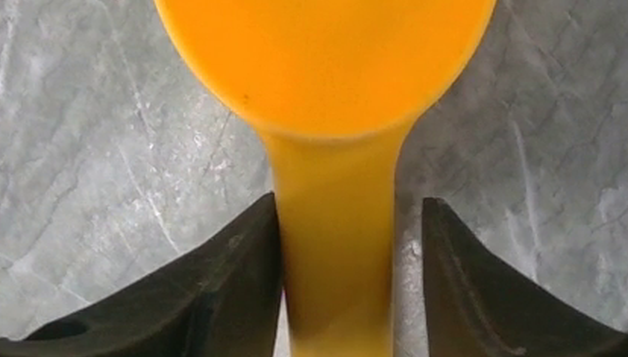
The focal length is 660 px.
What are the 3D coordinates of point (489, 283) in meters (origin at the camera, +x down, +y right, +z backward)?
(0.015, 0.025, -0.093)

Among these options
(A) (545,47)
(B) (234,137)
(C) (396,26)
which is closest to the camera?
(C) (396,26)

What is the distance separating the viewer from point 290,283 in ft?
0.441

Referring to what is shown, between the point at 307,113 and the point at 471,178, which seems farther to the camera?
the point at 471,178

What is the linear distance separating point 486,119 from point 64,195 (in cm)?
10.9

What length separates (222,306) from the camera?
0.301ft

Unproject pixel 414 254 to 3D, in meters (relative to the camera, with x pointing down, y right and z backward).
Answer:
(0.019, 0.026, -0.166)

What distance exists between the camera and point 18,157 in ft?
0.578

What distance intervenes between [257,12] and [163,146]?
6.7 cm

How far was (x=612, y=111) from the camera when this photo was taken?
14.3 centimetres

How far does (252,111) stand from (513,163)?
7.0cm

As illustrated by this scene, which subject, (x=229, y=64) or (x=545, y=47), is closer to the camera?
(x=229, y=64)

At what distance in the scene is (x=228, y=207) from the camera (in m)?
0.170

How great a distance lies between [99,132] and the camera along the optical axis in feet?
0.556

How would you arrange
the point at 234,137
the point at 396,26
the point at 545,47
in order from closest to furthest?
the point at 396,26
the point at 545,47
the point at 234,137

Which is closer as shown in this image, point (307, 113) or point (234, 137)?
point (307, 113)

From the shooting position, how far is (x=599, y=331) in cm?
7.5

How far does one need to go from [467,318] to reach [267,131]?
0.049 meters

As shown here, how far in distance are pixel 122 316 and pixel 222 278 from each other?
1.7cm

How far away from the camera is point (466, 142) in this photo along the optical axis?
0.500 feet

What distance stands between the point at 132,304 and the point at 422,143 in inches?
3.36

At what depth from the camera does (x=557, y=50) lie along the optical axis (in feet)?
0.462

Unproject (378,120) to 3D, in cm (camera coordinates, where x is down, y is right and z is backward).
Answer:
(-1.0, 1.1, -11.1)
